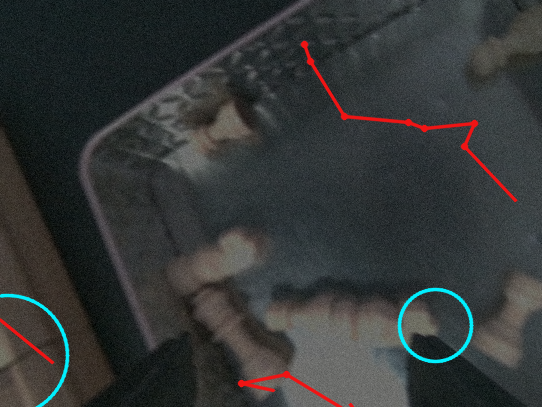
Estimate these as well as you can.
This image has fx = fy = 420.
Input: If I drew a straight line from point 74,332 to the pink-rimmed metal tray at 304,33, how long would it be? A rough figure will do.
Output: About 161mm apart.
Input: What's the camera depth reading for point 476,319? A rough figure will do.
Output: Looks like 154mm.
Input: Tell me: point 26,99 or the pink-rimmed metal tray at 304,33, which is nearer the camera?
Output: That would be the pink-rimmed metal tray at 304,33.
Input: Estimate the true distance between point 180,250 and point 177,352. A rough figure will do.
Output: 107mm or so.
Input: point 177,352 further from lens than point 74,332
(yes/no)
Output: no
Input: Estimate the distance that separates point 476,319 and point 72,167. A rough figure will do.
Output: Approximately 196mm.
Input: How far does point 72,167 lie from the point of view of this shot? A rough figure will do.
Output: Its depth is about 210mm.
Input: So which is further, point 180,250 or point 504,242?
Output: Farther: point 180,250
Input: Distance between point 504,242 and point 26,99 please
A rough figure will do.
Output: Close to 236mm.
